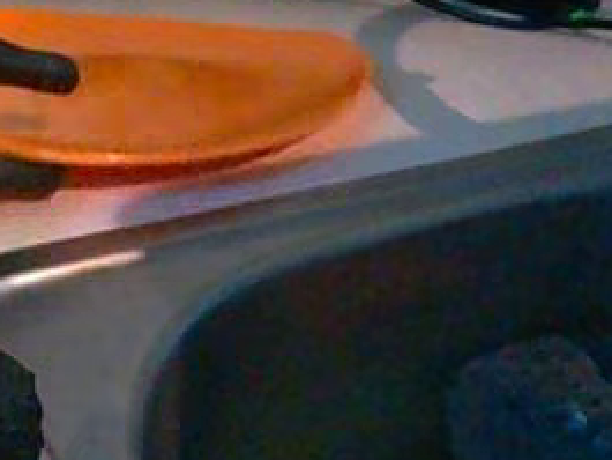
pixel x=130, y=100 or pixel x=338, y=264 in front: pixel x=338, y=264
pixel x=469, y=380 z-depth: 10.3 cm
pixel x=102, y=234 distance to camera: 33.8 cm
